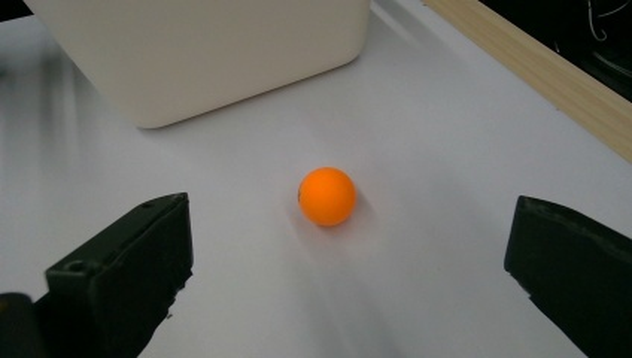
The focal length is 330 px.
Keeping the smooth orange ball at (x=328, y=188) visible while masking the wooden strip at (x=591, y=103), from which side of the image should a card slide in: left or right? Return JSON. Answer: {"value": "right"}
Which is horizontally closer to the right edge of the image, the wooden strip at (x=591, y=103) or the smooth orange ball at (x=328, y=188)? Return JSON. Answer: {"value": "the wooden strip"}
